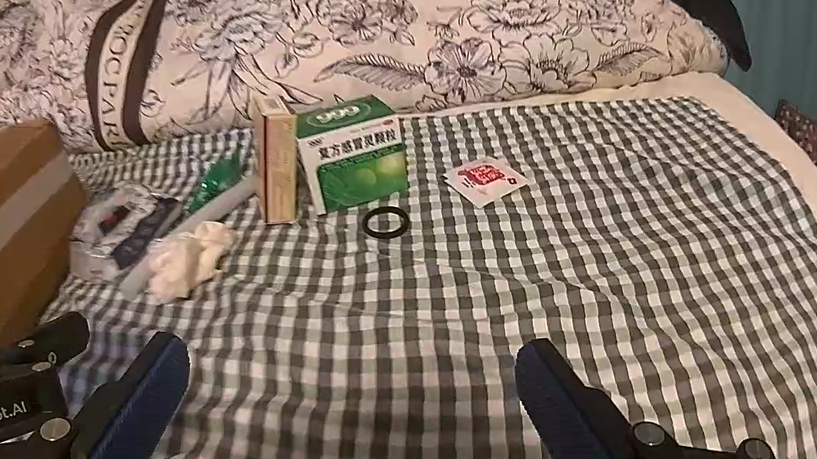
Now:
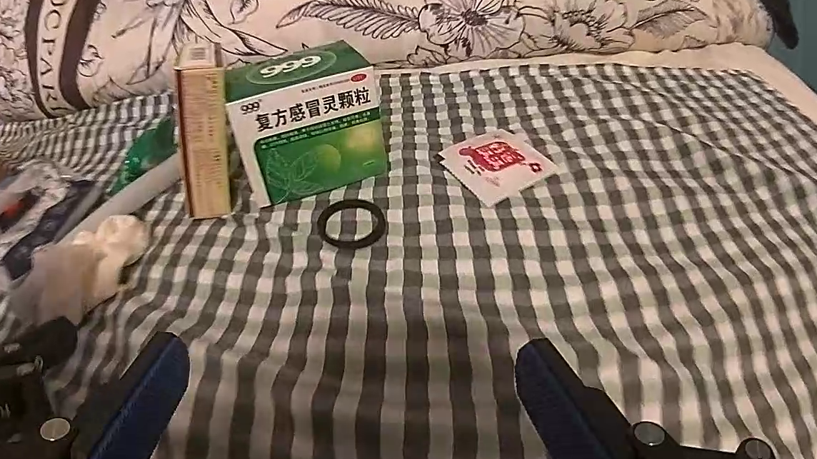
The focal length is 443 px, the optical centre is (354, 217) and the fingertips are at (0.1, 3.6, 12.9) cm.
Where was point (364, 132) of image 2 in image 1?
[392, 160]
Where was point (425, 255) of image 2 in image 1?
[437, 239]
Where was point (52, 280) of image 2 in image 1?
[164, 266]
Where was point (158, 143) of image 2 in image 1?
[233, 169]
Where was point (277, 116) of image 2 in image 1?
[333, 149]
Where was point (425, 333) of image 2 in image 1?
[441, 283]
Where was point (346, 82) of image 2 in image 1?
[379, 125]
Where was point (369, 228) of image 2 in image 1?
[398, 225]
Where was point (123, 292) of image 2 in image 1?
[219, 274]
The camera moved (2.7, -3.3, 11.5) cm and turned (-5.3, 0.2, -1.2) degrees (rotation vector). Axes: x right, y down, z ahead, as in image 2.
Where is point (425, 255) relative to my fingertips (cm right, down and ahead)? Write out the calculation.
Same point in image 1: (437, 239)
Lens distortion: small
Corrected for the turn = (437, 239) rotated by (5.3, -0.2, 1.2) degrees = (435, 200)
Parallax in y = 200 - 255 = -55 px
Pixels from centre = 200 - 217 = -17 px
Depth = (focal length × move down - pixels from centre × move ahead) / parallax = (443 × (-3.3) - (-17) × 11.5) / (-55) = (-1461.9 - (-195.5)) / (-55) = -1266.4 / (-55) = 23.0 cm
Right of the camera = (x - centre x) × depth / focal length = (425 - 354) × 23.0 / 443 = 3.7 cm
Down from the camera = (y - centre y) × depth / focal length = (255 - 217) × 23.0 / 443 = 2.0 cm
Offset = (right, down, depth) - fingertips = (3.7, 2.0, 23.0) - (0.1, 3.6, 12.9) = (3.6, -1.6, 10.1) cm
Between the fingers? no
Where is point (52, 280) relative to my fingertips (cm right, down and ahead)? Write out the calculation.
Same point in image 1: (164, 266)
Lens distortion: too large to triangulate
Depth by eye ≈ 21.4 cm
Right of the camera ≈ -17.8 cm
Down from the camera ≈ 3.7 cm
Offset = (right, down, depth) - fingertips = (-17.8, 3.7, 21.4) - (0.1, 3.6, 12.9) = (-17.9, 0.1, 8.5) cm
Between the fingers? no
